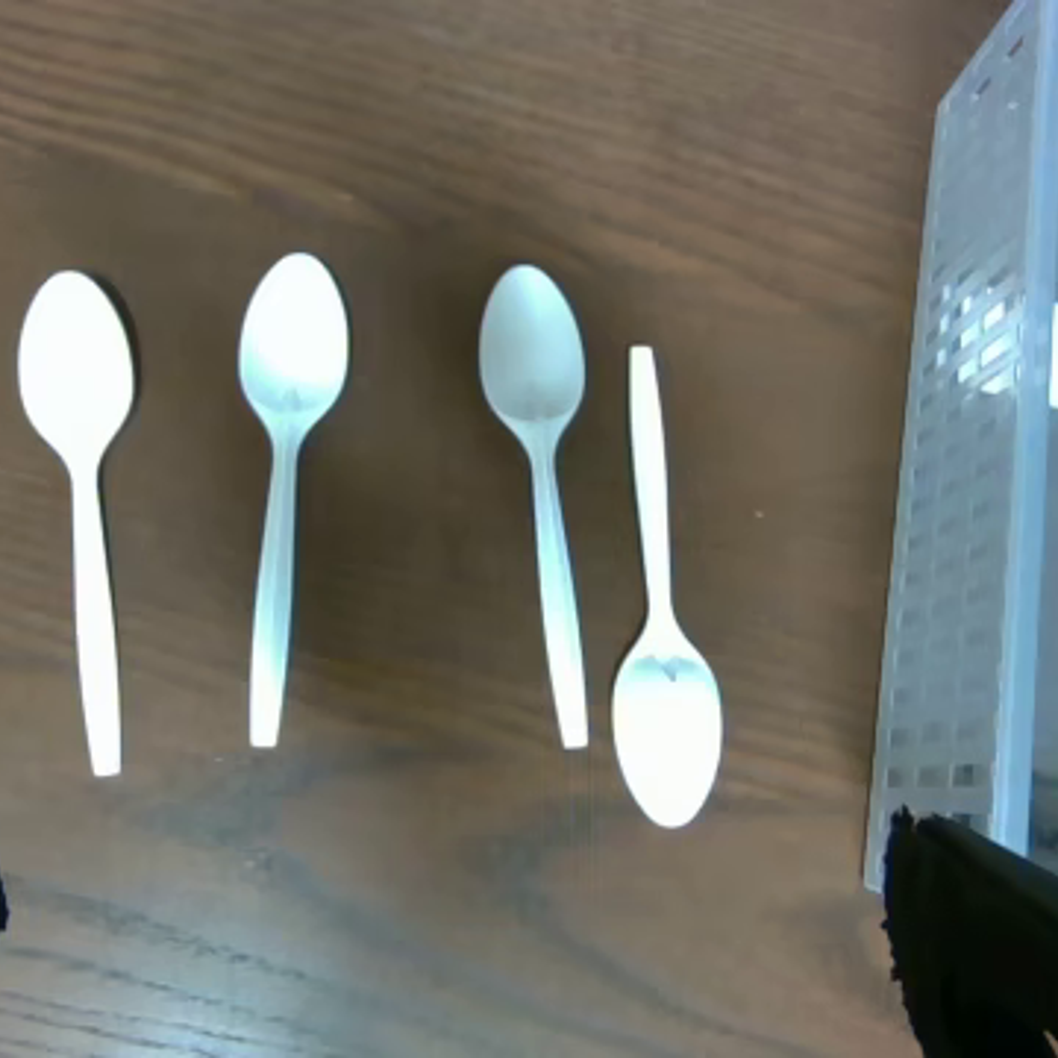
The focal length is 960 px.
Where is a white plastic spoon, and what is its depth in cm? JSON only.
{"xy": [74, 339], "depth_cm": 32.5}
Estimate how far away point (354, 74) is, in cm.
37.2
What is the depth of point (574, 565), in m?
0.331
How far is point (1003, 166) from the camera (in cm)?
32.0
